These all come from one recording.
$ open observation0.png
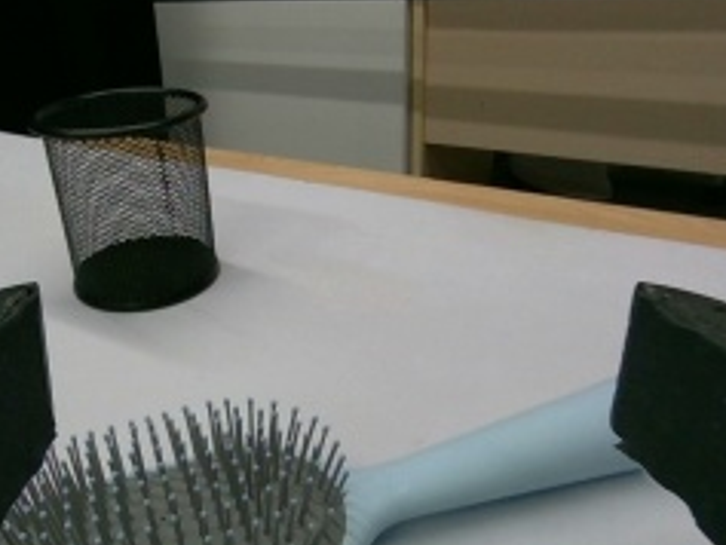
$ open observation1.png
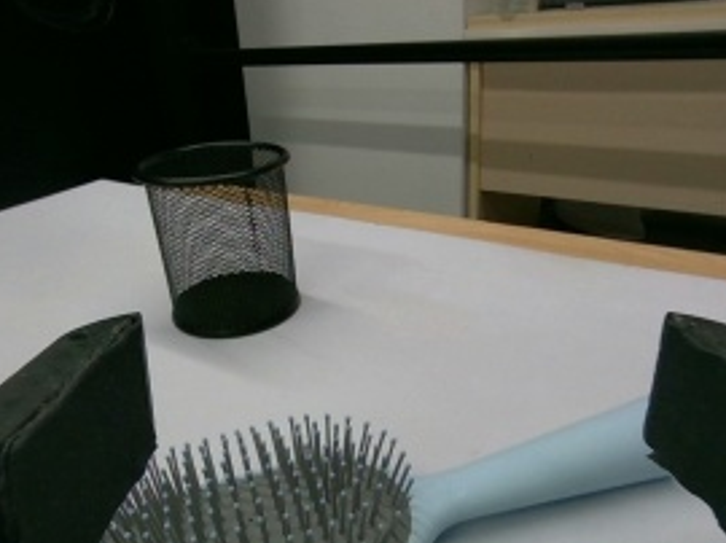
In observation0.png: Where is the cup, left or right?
Left
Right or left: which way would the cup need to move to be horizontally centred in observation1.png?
Right
